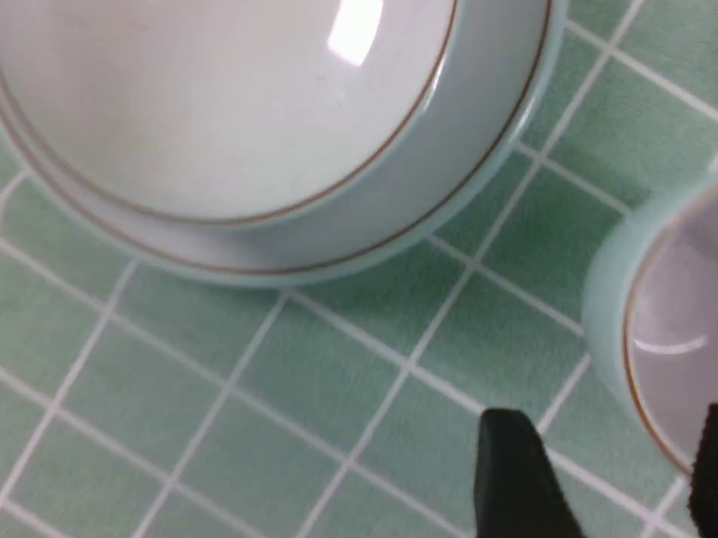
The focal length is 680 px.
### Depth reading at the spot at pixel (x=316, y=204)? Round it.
about 0.19 m

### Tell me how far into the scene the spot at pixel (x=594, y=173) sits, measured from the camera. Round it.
about 0.23 m

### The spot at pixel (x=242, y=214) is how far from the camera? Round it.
about 0.21 m

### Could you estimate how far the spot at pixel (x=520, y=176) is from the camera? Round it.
about 0.23 m

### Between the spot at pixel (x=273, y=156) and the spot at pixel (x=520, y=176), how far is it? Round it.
about 0.08 m

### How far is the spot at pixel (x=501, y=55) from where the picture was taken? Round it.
about 0.21 m

